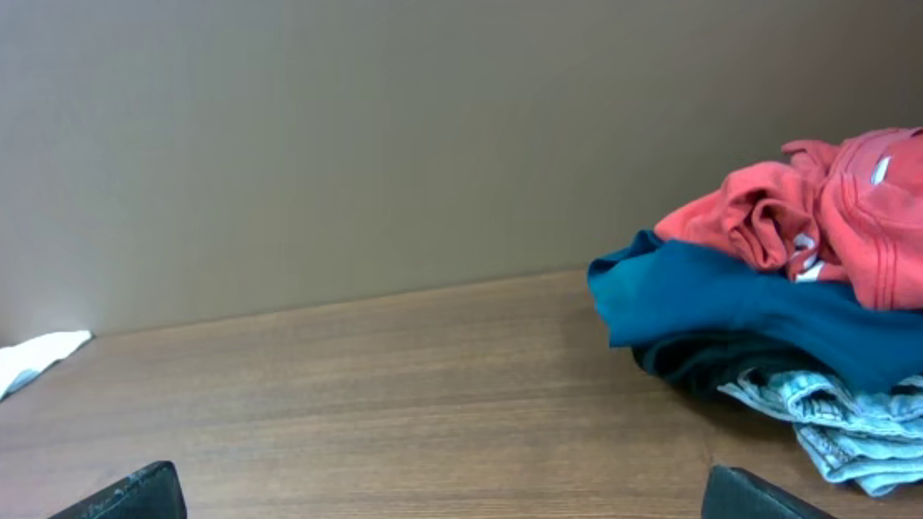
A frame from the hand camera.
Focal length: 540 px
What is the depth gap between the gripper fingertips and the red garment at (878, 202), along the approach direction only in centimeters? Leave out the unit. 22.7
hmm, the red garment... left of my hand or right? right
